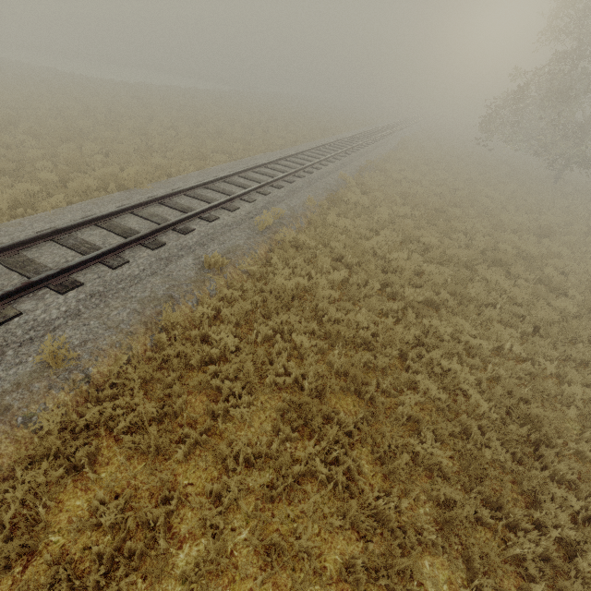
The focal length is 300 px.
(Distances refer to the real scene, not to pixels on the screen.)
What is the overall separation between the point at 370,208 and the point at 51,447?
12.5 metres

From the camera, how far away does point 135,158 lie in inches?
527

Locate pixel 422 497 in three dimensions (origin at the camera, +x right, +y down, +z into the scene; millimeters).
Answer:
(1870, 2971, 4352)

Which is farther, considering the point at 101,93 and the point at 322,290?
the point at 101,93

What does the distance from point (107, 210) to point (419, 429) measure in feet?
31.3

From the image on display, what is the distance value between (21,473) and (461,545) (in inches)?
225

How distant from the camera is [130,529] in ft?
11.4

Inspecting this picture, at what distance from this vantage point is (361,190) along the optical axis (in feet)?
48.2

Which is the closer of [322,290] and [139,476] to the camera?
[139,476]

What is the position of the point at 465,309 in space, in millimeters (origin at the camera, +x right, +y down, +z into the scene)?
(4329, 364, 7508)

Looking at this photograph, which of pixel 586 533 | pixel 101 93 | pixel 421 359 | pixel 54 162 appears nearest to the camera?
pixel 586 533

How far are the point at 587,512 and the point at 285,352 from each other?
500 cm

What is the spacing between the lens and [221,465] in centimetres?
429

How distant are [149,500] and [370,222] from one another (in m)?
10.7

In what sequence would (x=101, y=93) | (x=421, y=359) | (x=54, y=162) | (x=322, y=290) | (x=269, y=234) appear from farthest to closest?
1. (x=101, y=93)
2. (x=54, y=162)
3. (x=269, y=234)
4. (x=322, y=290)
5. (x=421, y=359)

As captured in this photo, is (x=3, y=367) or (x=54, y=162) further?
(x=54, y=162)

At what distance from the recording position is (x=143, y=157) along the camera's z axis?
14.1 metres

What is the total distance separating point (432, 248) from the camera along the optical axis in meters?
10.5

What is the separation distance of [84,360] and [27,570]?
253cm

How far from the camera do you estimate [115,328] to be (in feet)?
17.5
